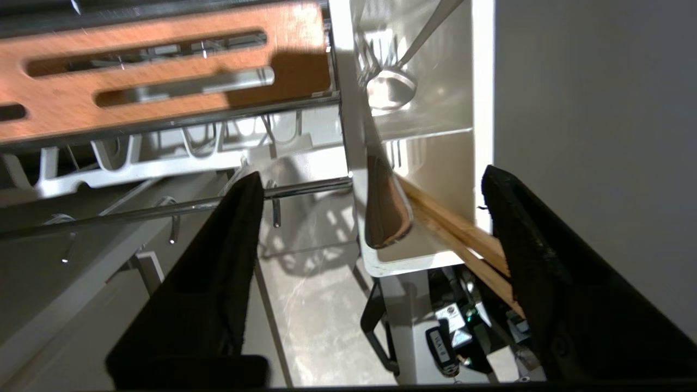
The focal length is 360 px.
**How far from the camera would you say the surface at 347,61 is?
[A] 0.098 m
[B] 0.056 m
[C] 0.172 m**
C

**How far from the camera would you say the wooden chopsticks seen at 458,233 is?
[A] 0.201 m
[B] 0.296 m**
A

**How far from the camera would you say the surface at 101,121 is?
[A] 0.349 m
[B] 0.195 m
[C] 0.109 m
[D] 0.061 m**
B

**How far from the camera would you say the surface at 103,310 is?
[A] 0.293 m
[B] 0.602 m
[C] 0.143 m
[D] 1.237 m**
A

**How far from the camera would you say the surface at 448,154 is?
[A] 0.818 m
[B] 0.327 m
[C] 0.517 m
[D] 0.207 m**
D

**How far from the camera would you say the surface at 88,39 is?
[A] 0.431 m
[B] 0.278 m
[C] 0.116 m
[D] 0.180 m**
D

